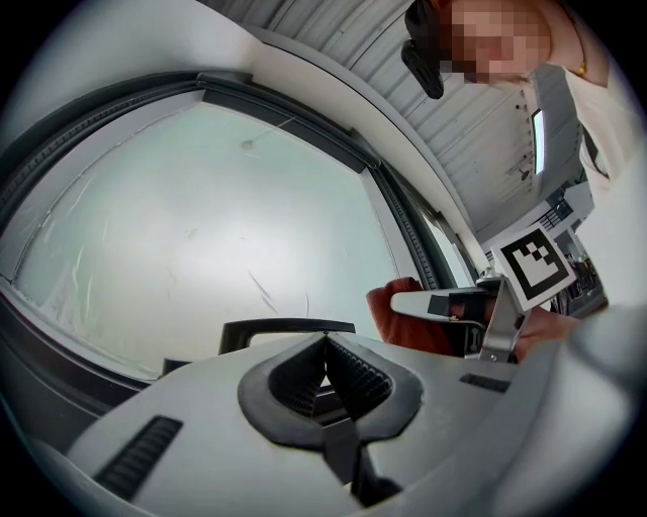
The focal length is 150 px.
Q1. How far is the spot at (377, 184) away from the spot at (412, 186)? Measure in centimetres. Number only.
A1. 142.2

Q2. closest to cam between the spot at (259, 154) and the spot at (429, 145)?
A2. spot at (259, 154)

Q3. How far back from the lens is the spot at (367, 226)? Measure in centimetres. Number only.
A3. 44.7

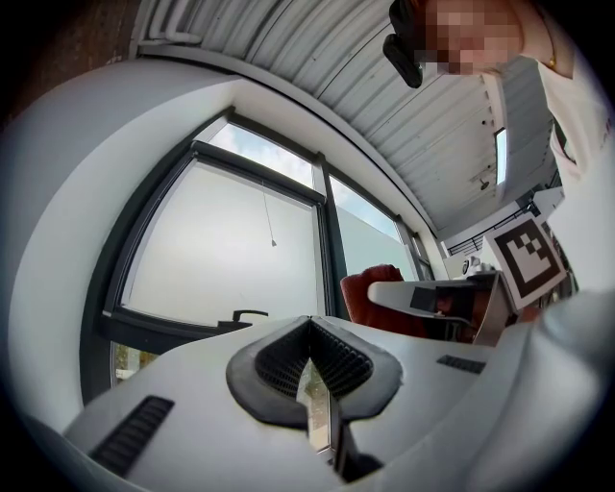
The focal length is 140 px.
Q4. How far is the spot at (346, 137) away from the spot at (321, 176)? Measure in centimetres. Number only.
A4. 62.0

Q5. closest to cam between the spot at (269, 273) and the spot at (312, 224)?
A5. spot at (269, 273)

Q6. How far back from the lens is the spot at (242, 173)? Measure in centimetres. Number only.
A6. 70.2

